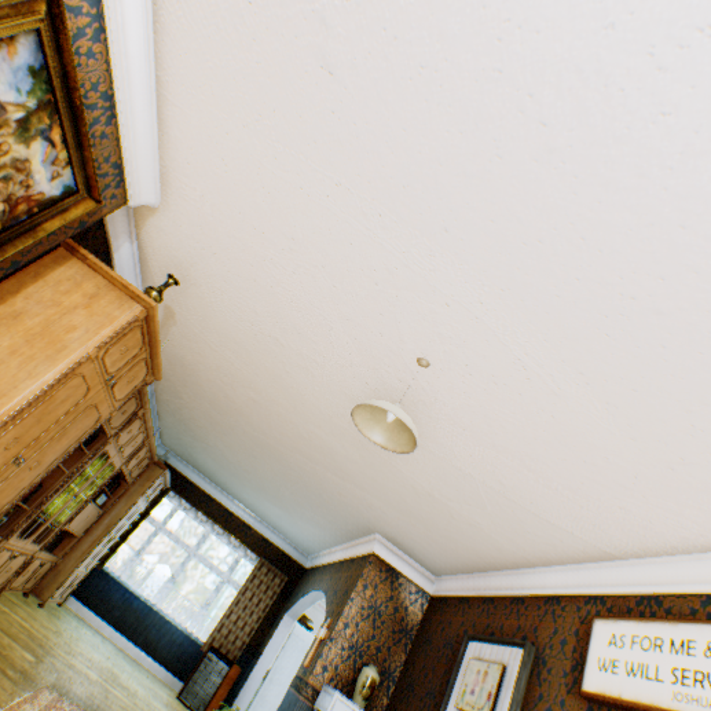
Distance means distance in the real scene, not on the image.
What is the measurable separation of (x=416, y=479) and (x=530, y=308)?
2.73 meters

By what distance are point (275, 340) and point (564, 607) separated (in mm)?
3666

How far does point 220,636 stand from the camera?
28.9 feet

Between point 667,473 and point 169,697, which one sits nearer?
point 667,473

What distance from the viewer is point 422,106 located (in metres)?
2.03

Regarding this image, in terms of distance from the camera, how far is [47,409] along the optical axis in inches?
127

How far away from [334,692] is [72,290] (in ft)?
16.8

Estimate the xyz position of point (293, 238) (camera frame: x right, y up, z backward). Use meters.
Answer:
(-0.45, 0.84, -3.11)

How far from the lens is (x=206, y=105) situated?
2.66 meters

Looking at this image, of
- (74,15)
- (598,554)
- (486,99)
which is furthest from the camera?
(598,554)

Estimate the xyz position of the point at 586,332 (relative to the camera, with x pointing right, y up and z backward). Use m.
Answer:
(1.27, 0.13, -2.44)

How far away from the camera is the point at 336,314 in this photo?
346cm

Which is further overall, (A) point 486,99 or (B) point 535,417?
(B) point 535,417

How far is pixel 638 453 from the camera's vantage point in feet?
9.43

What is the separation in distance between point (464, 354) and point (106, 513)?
7.19 metres

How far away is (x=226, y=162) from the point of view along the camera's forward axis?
9.59 feet

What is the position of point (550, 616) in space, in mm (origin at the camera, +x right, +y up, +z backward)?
(1835, -2451, -4287)

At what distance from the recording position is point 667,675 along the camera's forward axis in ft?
9.72

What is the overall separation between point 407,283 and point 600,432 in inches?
62.4

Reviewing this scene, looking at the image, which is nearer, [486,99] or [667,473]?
[486,99]

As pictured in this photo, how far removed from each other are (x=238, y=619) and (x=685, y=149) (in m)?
10.2

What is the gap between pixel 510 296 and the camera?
2.53 meters

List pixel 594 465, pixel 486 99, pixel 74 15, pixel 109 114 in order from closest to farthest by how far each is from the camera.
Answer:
pixel 486 99, pixel 74 15, pixel 109 114, pixel 594 465
